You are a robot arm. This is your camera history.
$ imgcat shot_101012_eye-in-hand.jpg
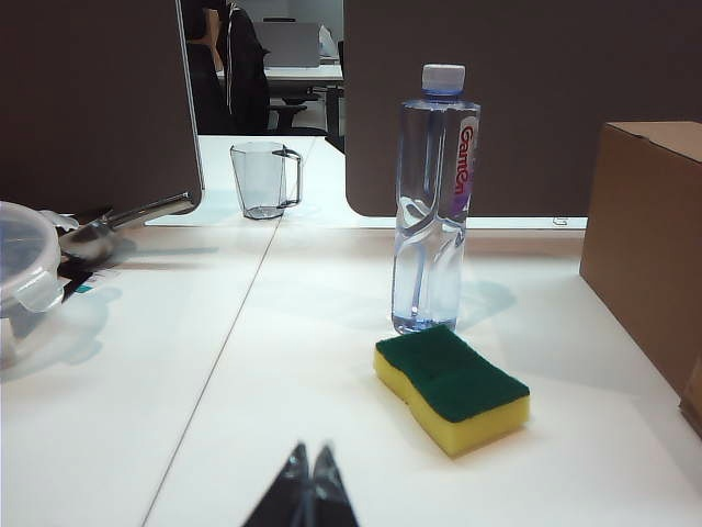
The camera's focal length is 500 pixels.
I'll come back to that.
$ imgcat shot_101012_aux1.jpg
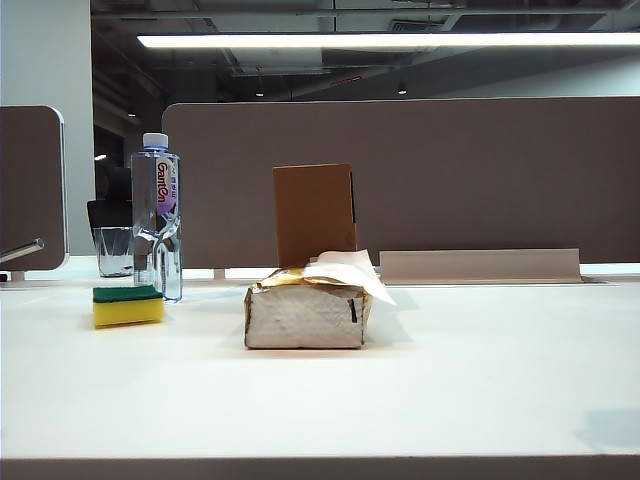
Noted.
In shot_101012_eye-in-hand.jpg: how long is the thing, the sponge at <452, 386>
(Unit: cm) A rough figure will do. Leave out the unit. 10
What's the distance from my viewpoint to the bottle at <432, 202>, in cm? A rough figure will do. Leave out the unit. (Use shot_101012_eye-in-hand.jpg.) 40
